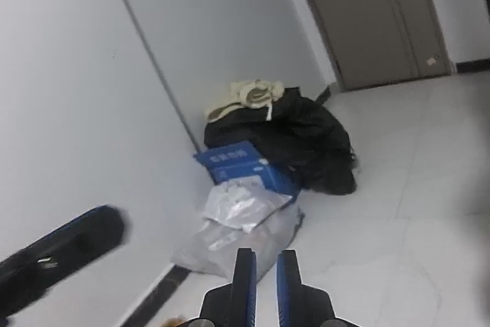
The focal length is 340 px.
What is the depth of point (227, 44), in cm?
160.3
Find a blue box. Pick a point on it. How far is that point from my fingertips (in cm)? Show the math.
Where the fingertips would meet: pixel (268, 265), depth ≈ 12.9 cm
Blue box: pixel (236, 160), depth ≈ 129.2 cm
Forward = object depth − fingertip depth = 129.2 − 12.9 = 116.3 cm
Right of the fingertips ≈ -11.3 cm
Down from the fingertips ≈ -7.6 cm
Straight-line distance = √(forward² + right² + down²) = √(116.3² + (-11.3)² + (-7.6)²) = 117.1 cm
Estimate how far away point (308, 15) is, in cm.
223.5
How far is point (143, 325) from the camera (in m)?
1.071
